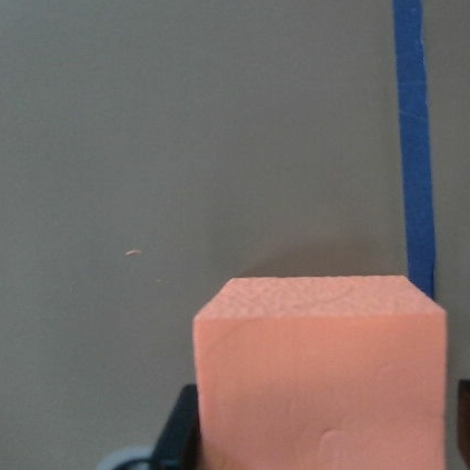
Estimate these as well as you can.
Is the pink block less than 3 centimeters from where the fingers end? Yes or no? Answer: no
